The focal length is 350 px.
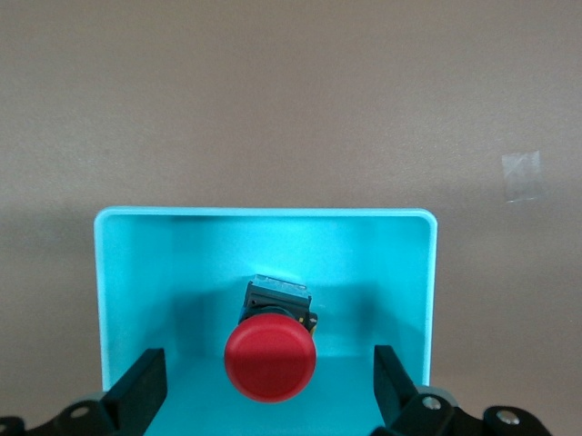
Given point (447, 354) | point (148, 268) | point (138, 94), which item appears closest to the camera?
point (148, 268)

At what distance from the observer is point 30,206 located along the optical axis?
0.214 metres

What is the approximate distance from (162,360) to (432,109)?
0.660 ft

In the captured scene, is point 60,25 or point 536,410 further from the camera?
point 536,410

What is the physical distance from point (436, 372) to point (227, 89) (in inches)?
8.89

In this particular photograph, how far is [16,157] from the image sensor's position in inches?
8.31

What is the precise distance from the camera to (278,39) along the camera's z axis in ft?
0.685

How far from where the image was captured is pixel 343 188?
218 mm

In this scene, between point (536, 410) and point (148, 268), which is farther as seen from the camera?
point (536, 410)

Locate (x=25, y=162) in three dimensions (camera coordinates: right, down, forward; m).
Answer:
(-0.163, -0.036, 0.211)

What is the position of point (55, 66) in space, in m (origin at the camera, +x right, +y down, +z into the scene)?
(-0.141, -0.092, 0.207)

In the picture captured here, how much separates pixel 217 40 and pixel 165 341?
18.2cm

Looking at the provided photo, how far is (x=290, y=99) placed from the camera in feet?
0.696

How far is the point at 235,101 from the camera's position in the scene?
211 mm

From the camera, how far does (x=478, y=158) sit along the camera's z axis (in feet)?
0.718

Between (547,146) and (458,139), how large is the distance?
0.058 meters

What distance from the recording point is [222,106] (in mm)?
212

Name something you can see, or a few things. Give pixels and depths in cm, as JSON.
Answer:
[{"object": "cyan bin", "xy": [119, 272], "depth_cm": 15.8}, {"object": "red button", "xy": [270, 360], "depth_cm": 14.5}]
